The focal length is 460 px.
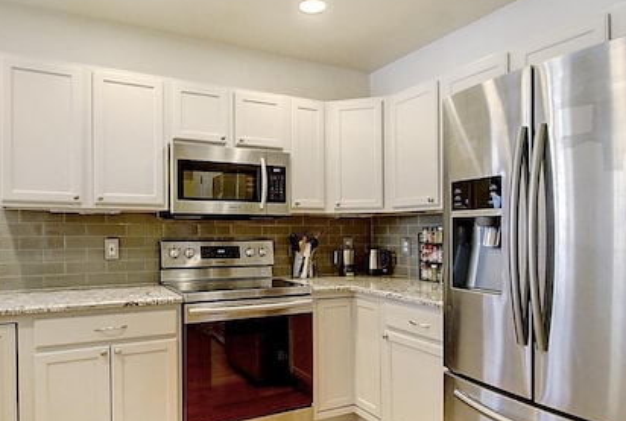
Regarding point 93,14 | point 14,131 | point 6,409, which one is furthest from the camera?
point 93,14

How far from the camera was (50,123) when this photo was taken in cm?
240

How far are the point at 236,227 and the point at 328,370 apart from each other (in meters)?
1.13

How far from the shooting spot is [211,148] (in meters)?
2.70

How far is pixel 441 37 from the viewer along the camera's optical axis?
322 cm

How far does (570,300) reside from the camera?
57.4 inches

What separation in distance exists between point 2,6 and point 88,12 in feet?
1.48

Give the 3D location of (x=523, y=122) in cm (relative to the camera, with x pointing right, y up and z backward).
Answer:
(71, 29, -164)

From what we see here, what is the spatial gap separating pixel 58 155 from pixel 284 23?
154 centimetres

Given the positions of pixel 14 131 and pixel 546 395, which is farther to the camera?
pixel 14 131

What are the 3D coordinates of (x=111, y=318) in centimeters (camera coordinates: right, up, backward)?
(-99, -53, -217)

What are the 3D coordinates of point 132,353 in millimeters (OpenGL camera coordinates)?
(-902, -715, -2207)

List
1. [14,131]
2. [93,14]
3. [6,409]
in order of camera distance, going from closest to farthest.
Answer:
[6,409], [14,131], [93,14]

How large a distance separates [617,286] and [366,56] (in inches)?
102

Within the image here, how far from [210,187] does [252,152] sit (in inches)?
13.6

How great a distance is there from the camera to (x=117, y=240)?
9.08ft

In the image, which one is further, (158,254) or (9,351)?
(158,254)

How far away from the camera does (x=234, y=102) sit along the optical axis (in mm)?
2894

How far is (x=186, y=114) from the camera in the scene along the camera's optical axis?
275 centimetres

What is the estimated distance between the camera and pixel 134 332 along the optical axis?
2221 millimetres

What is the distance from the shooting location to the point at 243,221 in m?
3.16

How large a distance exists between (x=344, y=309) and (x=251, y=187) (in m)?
0.95

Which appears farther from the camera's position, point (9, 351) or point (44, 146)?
point (44, 146)
